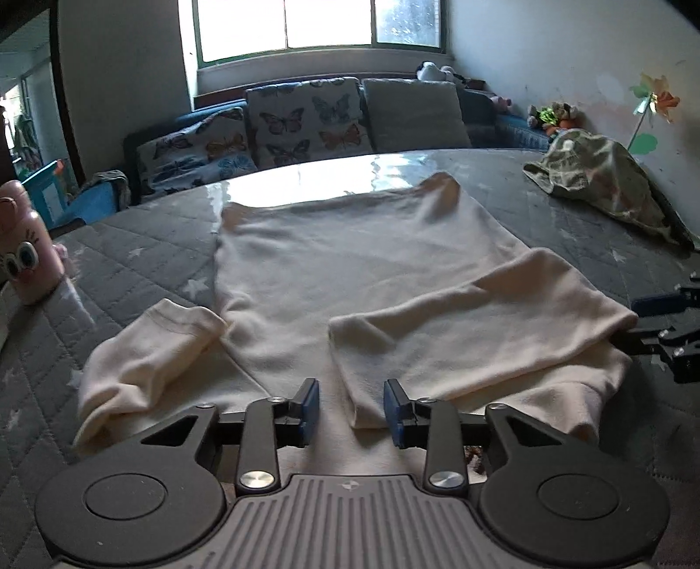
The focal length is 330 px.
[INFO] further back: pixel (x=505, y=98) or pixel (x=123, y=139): Pixel (x=505, y=98)
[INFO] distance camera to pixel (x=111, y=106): 1173 millimeters
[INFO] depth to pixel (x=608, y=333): 172 millimeters
